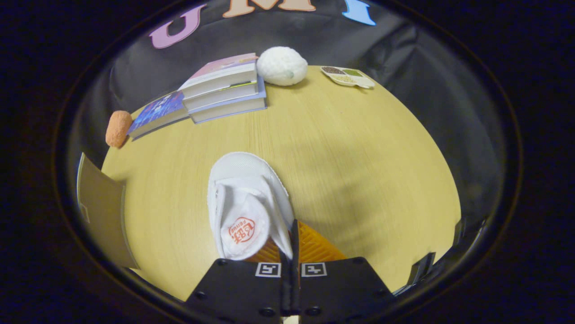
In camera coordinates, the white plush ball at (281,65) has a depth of 263 mm.
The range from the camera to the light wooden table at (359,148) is 244 mm.
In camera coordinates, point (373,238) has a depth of 164 mm.
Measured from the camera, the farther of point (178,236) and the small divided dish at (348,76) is the small divided dish at (348,76).
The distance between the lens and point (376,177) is 215 mm.
